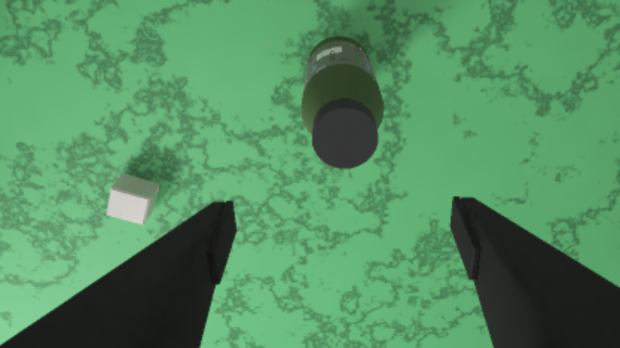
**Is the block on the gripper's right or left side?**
left

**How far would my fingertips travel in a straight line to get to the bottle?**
7cm

